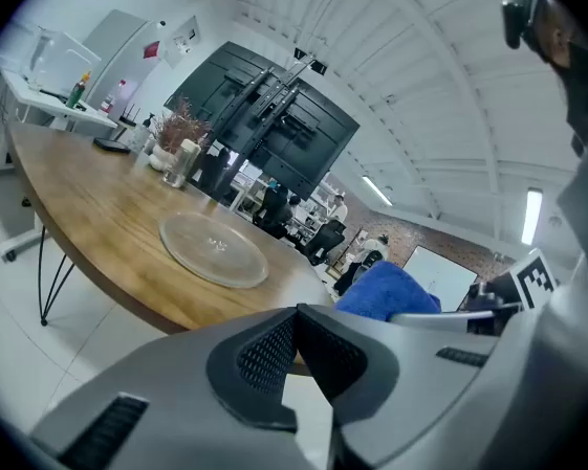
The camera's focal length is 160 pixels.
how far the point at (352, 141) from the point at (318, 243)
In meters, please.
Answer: About 2.458 m apart.
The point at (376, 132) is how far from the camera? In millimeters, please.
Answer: About 2158 mm.
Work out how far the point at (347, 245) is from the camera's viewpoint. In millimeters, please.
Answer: I'd estimate 4692 mm.
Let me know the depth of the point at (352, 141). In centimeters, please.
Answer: Roughly 309.3 cm.
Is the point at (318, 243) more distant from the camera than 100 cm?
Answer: Yes
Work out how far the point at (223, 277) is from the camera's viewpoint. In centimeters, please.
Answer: The camera is 24.9 cm from the point at (223, 277).
